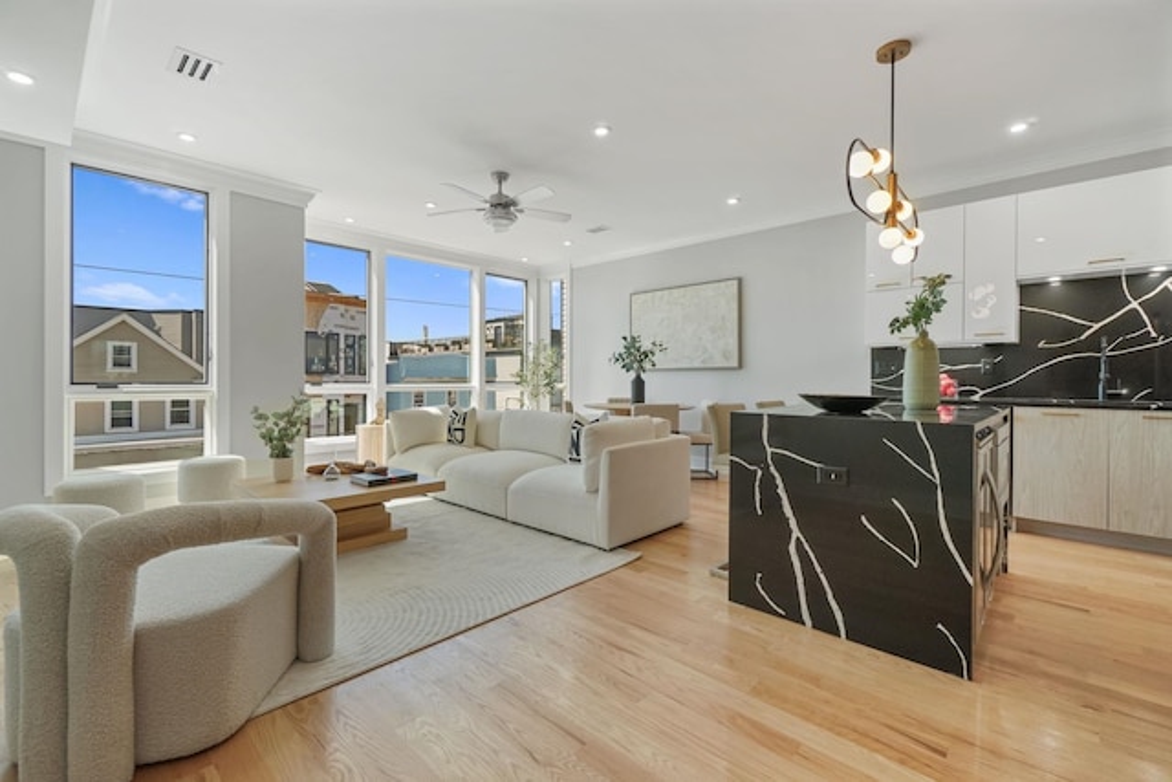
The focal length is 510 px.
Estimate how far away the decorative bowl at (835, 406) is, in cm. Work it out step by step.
Edges: (801, 398), (880, 400)
True size ≈ 36.0 cm
Size in pixels = sqrt((880 - 801)^2 + (400 - 398)^2) = 79 px
Distance from the camera = focal length * true size / size in pixels = 510 * 36.0 / 79 = 232.4 cm
